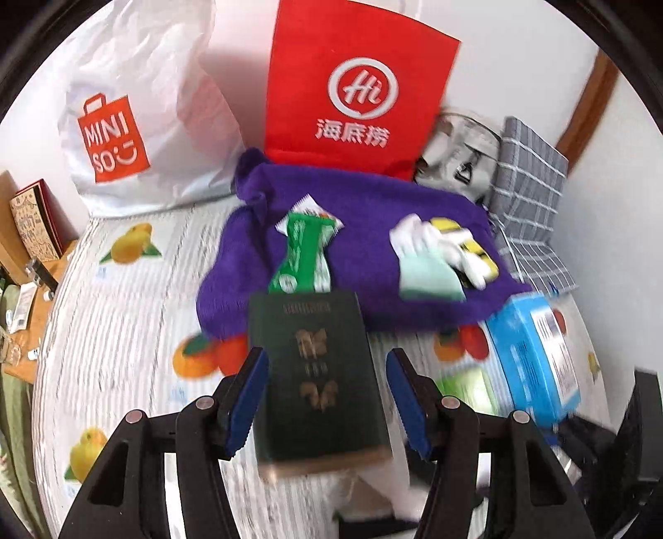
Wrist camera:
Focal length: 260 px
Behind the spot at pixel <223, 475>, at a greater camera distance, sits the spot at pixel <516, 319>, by eight centimetres.
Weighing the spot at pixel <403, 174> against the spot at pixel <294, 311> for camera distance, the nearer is the spot at pixel <294, 311>.
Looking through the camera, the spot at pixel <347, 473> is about sixteen centimetres away.
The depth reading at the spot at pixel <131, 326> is nineteen centimetres.
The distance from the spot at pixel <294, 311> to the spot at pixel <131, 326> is seventeen centimetres.
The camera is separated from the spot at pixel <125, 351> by seventeen centimetres.
